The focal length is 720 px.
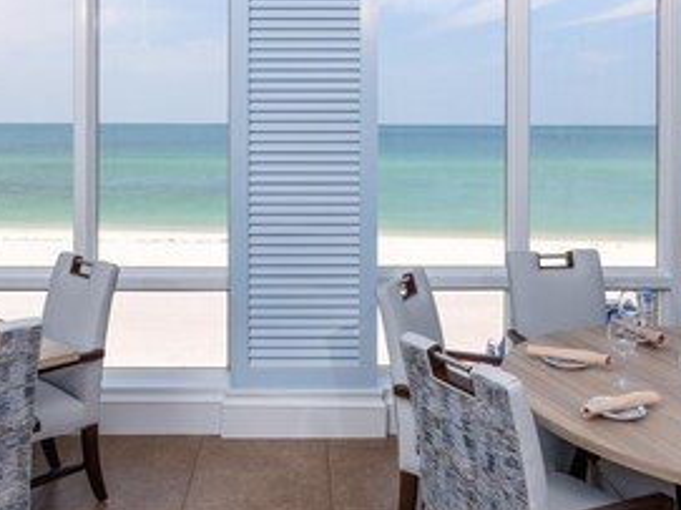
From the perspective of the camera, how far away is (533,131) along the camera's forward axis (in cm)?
368

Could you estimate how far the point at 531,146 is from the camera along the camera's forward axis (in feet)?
11.7

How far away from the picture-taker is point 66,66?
359cm

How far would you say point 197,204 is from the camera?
869 centimetres

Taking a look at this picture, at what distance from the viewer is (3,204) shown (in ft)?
30.0

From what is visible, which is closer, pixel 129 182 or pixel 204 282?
pixel 204 282

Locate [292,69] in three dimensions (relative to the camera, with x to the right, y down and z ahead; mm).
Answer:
(-222, -861, 3214)

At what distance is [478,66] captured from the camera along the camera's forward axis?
12.4 feet

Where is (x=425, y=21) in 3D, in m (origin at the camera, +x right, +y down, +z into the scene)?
(0.48, -1.32, 3.94)

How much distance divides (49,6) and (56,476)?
2368 mm

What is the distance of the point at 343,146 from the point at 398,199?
6.98 meters

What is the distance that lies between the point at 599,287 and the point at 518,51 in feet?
3.87

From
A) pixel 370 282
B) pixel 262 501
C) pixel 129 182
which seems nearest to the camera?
pixel 262 501

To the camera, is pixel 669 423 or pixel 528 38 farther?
pixel 528 38

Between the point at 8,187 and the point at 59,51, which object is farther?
the point at 8,187

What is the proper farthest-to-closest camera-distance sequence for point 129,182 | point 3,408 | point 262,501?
point 129,182, point 262,501, point 3,408

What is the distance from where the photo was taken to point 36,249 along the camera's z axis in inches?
339

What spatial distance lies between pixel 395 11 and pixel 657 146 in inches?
58.7

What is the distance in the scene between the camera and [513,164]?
3515mm

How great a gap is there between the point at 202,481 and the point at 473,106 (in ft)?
7.69

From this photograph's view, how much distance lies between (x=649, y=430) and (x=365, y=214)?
5.66 feet

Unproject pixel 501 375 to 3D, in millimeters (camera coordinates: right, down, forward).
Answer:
(327, 238, 1540)

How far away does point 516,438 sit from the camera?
155cm
